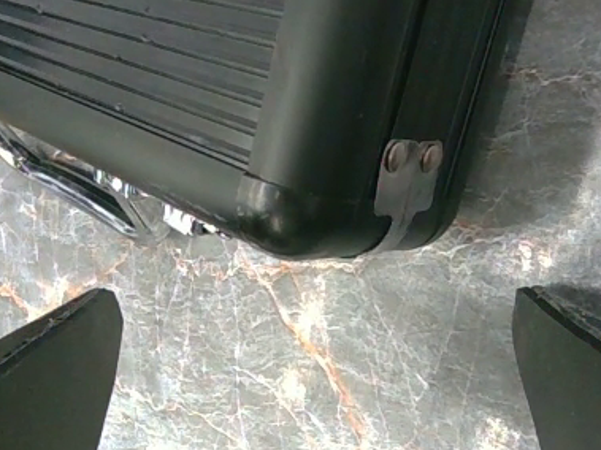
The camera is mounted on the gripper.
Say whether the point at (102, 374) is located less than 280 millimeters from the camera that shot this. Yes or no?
yes
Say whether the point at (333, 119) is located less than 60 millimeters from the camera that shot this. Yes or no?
no
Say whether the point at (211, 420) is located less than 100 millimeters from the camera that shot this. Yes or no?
no
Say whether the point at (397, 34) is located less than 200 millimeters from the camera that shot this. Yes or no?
yes
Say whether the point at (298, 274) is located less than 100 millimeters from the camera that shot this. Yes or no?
no
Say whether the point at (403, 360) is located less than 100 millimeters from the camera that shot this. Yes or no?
no
